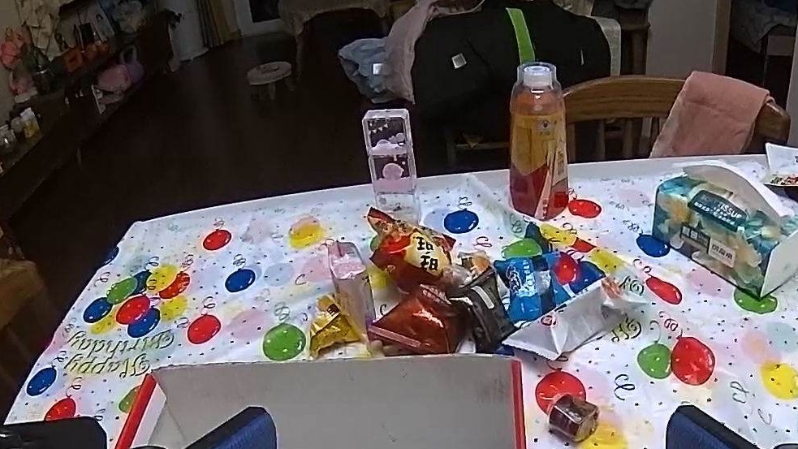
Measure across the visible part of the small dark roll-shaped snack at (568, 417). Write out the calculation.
True span: about 4.1 cm
Opposite edges: (550, 406), (593, 432)
Span in the image = sqrt((593 - 550)^2 + (432 - 406)^2) = 50 px
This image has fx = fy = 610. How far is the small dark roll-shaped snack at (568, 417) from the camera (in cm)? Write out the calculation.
Distance = focal length * true span / span in the image = 610 * 4.1 / 50 = 50.0 cm
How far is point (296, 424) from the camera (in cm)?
44.5
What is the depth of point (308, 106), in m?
3.112
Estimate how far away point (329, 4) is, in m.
3.405
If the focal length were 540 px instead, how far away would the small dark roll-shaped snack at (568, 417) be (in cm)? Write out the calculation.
Distance = focal length * true span / span in the image = 540 * 4.1 / 50 = 44.3 cm
